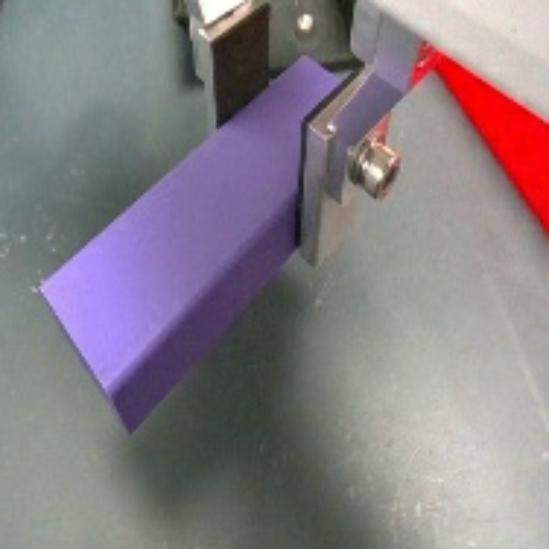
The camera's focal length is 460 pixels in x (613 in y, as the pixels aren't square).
1. I'm trying to tell which is farther from the camera, the spot at <264, 159> or the spot at <410, 384>.
The spot at <410, 384>
2. In terms of depth, which comes first from the camera: the spot at <293, 235> or the spot at <509, 115>?
The spot at <293, 235>
3. Give me the direct distance from the spot at <509, 115> to the spot at <410, 384>. No need to be exact.
12 cm
4. distance camera the spot at <369, 337>
No need to be exact.
19 cm
5. The spot at <229, 486> or the spot at <121, 51>, farther from camera?
The spot at <121, 51>
6. What is the distance between the spot at <264, 159> and the spot at <293, 235>, measured point to point? No need to be exact.
2 cm
